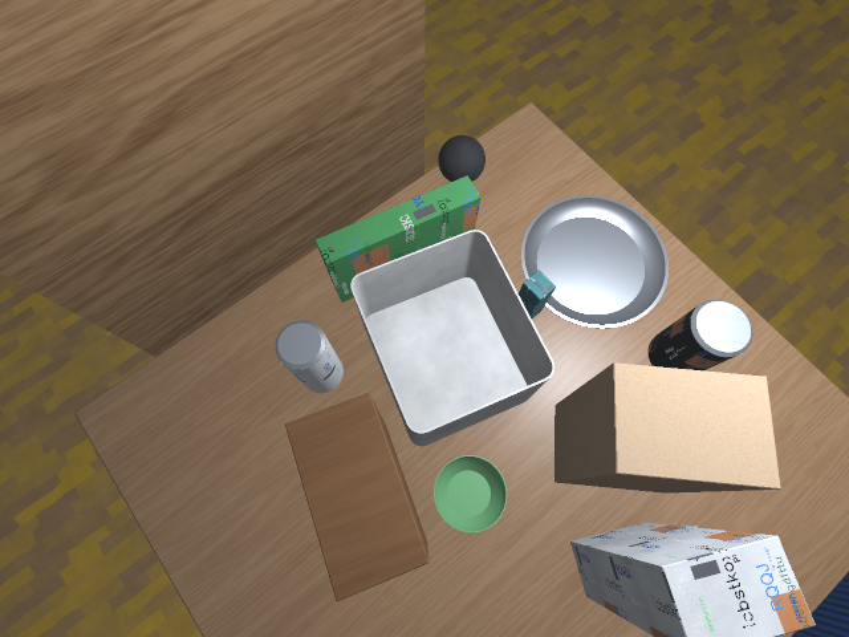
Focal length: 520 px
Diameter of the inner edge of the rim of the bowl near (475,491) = 8.0 cm
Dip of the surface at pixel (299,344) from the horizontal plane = 0°
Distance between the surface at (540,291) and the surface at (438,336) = 14.8 cm
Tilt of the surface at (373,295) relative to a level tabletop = 90°
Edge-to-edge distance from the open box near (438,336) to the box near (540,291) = 2.7 cm
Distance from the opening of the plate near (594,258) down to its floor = 1.8 cm
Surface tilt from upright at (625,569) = 0°
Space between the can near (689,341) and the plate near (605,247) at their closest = 2.8 cm
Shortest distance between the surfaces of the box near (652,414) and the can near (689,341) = 4.8 cm
